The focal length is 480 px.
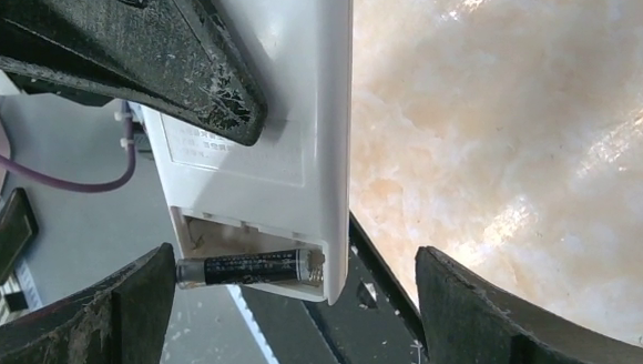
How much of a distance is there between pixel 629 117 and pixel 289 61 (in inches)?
7.86

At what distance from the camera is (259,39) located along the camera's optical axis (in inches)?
3.88

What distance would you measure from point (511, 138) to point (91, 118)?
0.442 metres

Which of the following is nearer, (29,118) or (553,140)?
(553,140)

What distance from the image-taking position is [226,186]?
0.128 metres

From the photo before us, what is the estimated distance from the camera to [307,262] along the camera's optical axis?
0.455 feet

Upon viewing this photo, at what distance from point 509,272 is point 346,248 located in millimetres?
164

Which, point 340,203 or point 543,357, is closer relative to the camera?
point 543,357

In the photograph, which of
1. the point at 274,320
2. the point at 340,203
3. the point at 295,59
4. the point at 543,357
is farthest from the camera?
the point at 274,320

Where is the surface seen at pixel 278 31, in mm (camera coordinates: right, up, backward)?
(-9, 30, -97)

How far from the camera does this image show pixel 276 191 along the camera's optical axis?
124 mm

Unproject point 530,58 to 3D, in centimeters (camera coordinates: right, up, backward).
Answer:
(10.9, 6.5, -25.4)

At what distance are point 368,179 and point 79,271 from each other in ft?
1.342

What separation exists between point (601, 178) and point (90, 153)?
0.491 m

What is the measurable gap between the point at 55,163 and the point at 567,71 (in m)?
0.560

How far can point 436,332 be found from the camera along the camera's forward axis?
0.412 feet

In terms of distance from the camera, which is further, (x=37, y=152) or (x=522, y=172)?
(x=37, y=152)

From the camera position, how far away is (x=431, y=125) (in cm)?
29.0

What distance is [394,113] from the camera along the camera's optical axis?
0.305 meters

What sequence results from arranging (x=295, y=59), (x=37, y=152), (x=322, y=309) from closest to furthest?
(x=295, y=59) → (x=322, y=309) → (x=37, y=152)

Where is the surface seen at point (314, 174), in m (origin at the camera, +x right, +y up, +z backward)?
(-0.002, 0.002, -0.116)

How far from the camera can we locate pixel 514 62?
25.9 cm

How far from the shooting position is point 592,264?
0.793 ft
